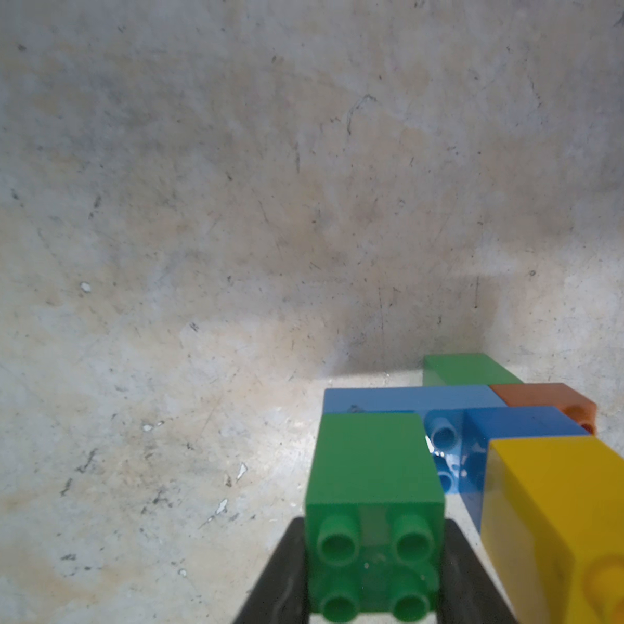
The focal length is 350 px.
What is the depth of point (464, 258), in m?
0.161
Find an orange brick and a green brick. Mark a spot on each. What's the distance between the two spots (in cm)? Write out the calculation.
Orange brick: pixel (522, 395), depth ≈ 11.3 cm
Green brick: pixel (373, 492), depth ≈ 7.0 cm
Offset in the image plane ≈ 5.1 cm
Depth offset = 11.3 - 7.0 = 4.3 cm
Straight-line distance = √(offset in the image plane² + depth offset²) = √(5.1² + 4.3²) = 6.7 cm
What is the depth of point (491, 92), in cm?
14.7
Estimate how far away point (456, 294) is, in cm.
16.5
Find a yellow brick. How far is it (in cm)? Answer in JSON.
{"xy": [588, 534], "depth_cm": 6.2}
